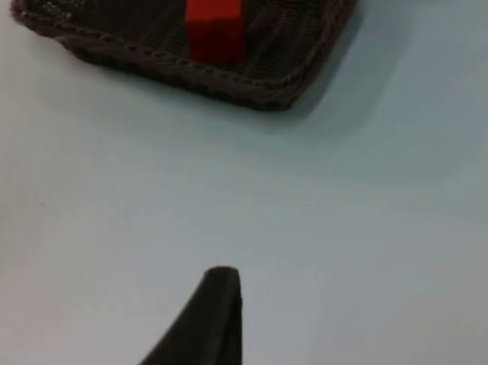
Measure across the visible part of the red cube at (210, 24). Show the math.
Physical span ≈ 5.0 cm
Edges: (185, 26), (244, 22)
Span in the image = √((244 − 185)² + (26 − 22)²) = 59 px
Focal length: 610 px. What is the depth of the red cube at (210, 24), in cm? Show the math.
Depth = focal length × physical span ÷ span in the image = 610 × 5.0 ÷ 59 = 51.7 cm
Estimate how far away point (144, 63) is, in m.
0.505
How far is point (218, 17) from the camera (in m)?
0.525
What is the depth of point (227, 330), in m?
0.090
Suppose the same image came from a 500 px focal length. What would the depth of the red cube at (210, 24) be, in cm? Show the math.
Depth = focal length × physical span ÷ span in the image = 500 × 5.0 ÷ 59 = 42.4 cm
